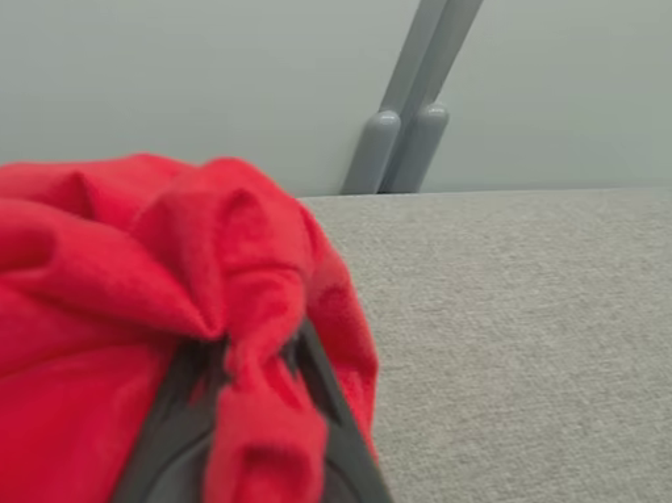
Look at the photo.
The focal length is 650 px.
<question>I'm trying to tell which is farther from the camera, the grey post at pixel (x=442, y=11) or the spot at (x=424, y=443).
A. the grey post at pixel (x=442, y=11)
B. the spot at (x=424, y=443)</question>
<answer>A. the grey post at pixel (x=442, y=11)</answer>
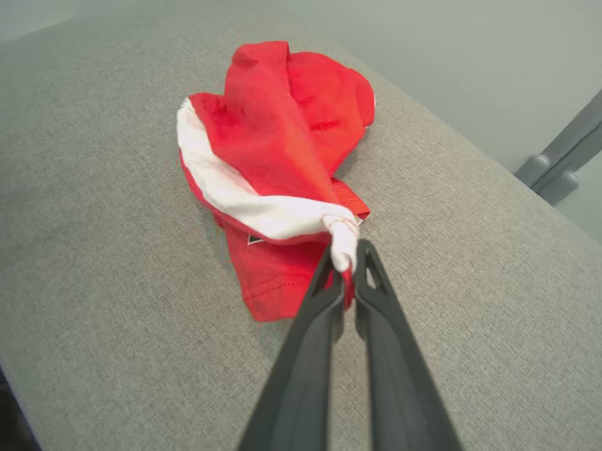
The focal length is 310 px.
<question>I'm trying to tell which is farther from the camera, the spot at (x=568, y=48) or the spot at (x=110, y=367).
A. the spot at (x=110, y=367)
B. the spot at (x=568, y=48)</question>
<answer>B. the spot at (x=568, y=48)</answer>
